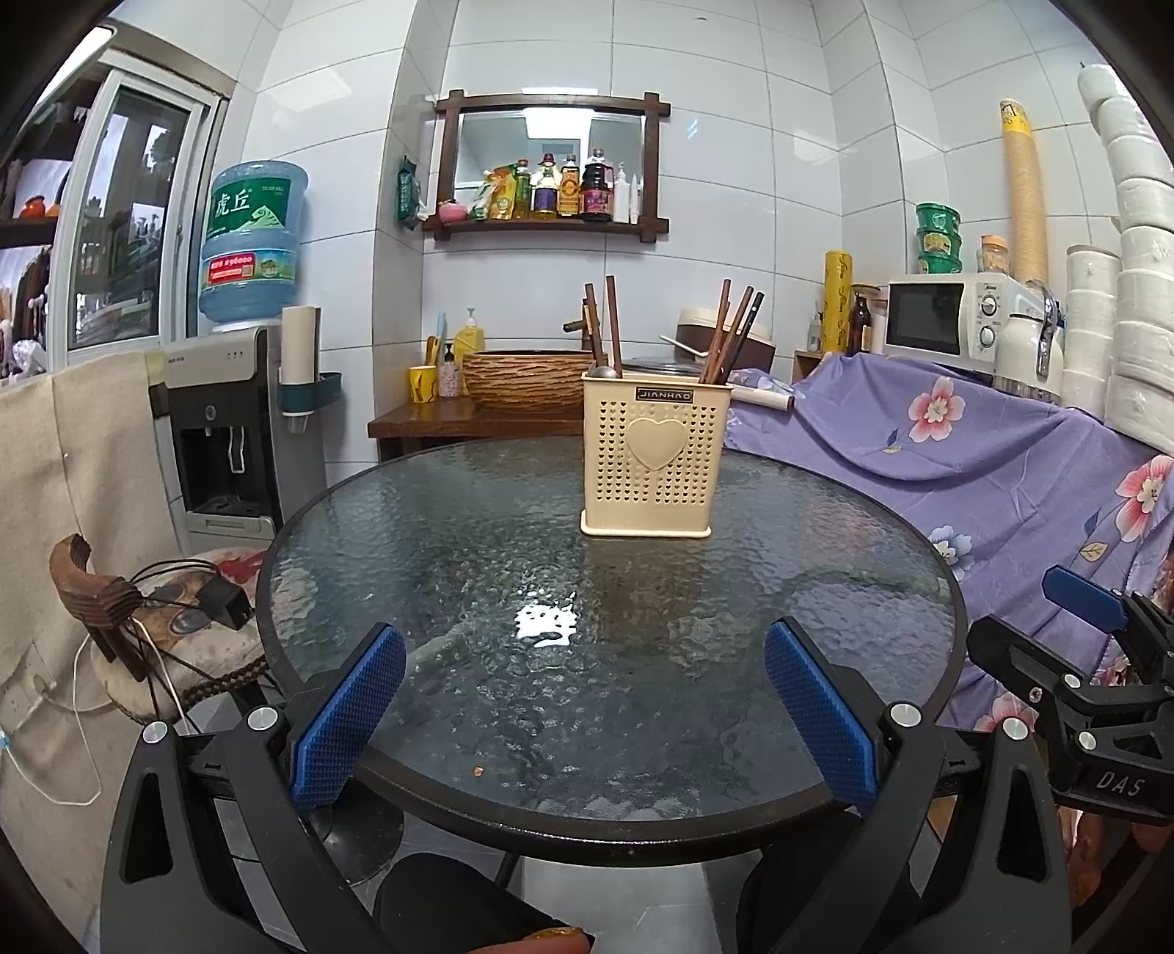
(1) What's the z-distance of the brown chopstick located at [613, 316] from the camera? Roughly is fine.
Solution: 39 centimetres
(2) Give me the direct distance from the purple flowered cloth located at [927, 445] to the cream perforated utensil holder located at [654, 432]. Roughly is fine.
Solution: 74 centimetres
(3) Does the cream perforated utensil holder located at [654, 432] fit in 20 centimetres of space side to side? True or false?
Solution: true
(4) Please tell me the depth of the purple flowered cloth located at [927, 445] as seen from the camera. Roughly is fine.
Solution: 75 centimetres
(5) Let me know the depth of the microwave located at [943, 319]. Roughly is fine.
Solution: 79 centimetres
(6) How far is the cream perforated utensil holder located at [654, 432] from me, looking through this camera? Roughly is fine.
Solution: 41 centimetres
